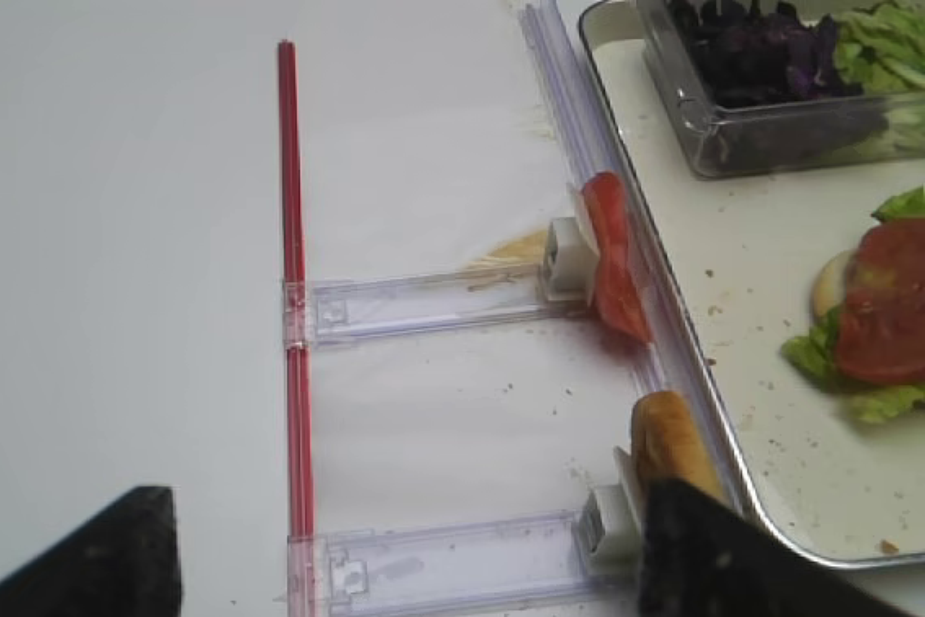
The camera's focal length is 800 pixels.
lateral correction for the tomato slice near (615,301) ... right
TCP approach distance the tomato slice near (615,301) (mm) ... 242
